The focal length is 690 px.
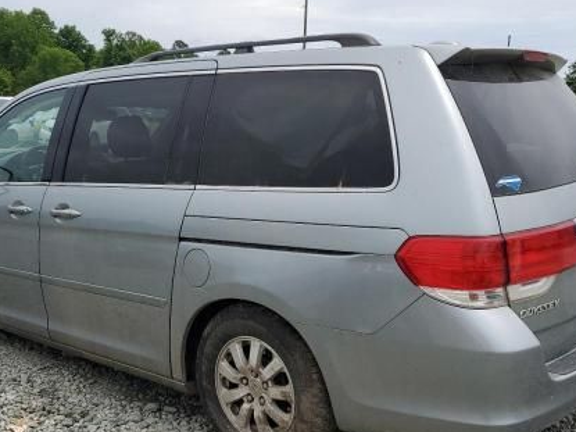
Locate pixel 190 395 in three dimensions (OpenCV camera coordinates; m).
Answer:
(-0.49, 0.90, 3.39)

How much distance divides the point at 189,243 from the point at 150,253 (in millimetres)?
263

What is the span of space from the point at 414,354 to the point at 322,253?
52 cm

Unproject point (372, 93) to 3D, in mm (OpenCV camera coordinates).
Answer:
(336, -483, 2779)

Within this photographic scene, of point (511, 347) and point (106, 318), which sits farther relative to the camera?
point (106, 318)

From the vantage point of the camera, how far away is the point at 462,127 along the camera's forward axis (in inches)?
101

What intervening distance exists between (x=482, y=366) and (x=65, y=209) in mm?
2343

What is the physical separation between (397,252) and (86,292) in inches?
72.7

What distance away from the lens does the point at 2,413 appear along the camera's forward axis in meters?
3.59

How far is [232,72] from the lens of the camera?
129 inches

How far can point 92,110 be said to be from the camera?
383 cm

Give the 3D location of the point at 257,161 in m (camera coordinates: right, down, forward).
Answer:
(-0.13, -0.23, 3.02)

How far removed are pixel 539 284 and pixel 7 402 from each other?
285 cm

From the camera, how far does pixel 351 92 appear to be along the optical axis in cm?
284

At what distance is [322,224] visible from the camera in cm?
267

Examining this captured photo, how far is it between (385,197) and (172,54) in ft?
6.02

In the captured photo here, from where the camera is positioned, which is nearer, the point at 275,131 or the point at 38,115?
the point at 275,131

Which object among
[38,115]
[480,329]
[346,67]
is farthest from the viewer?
[38,115]

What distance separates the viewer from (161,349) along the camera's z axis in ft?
10.8

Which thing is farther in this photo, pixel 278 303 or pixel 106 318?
pixel 106 318

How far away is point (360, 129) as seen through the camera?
9.07 feet

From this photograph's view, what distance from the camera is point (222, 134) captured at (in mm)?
3187

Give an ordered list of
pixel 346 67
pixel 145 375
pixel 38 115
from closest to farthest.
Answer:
pixel 346 67, pixel 145 375, pixel 38 115
